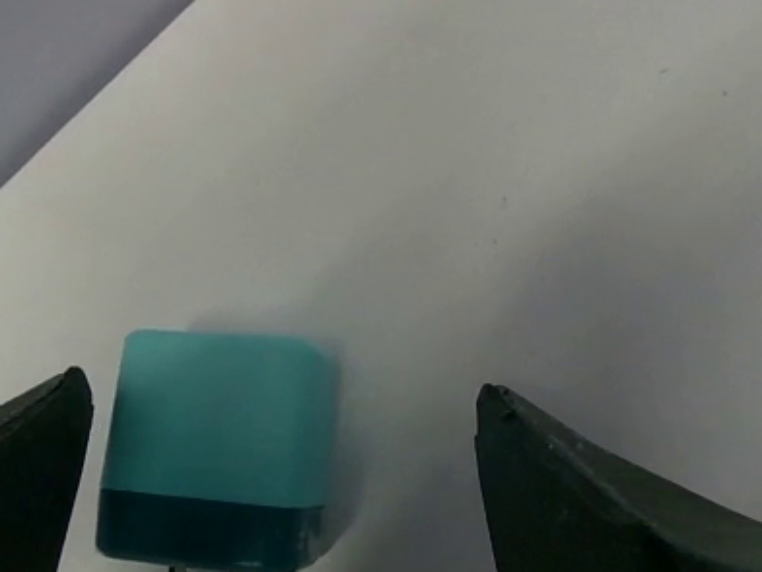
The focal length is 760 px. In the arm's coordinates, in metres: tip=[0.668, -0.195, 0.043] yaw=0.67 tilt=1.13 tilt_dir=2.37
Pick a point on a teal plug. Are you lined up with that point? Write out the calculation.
Teal plug: pixel (214, 450)
Where the gripper would land if lowered vertically: (281, 398)
Offset right in the picture ≈ -0.011 m
Offset up in the picture ≈ -0.011 m
Picture right, in the arm's axes = (cos(yaw), sin(yaw)) = (cos(0.67), sin(0.67)) = (0.784, 0.621)
Picture up, in the arm's axes = (-sin(yaw), cos(yaw)) = (-0.621, 0.784)
Move = offset right × picture right + offset up × picture up = -0.011 × (0.784, 0.621) + (-0.011) × (-0.621, 0.784) = (-0.002, -0.015) m
Target = tip + move = (0.668, -0.195) + (-0.002, -0.015) = (0.666, -0.210) m
Length of the move = √((-0.002)² + (-0.015)²) = 0.015 m
Lined up (within 0.02 m)? 0.015 < 0.02, so yes
